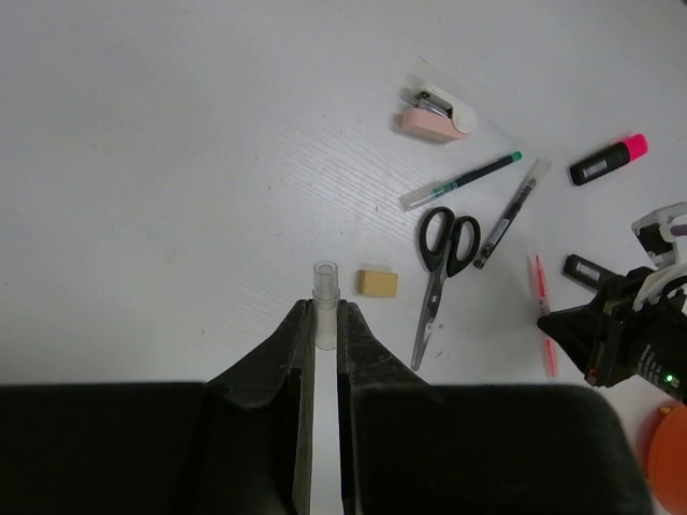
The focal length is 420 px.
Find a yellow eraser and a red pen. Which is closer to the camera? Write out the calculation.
Yellow eraser: pixel (373, 283), depth ≈ 36.8 cm
Red pen: pixel (538, 279), depth ≈ 44.5 cm
Depths: 36.8 < 44.5
Closer to the camera: yellow eraser
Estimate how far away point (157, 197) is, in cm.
31.6
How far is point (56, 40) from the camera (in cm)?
29.1
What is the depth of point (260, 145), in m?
0.34
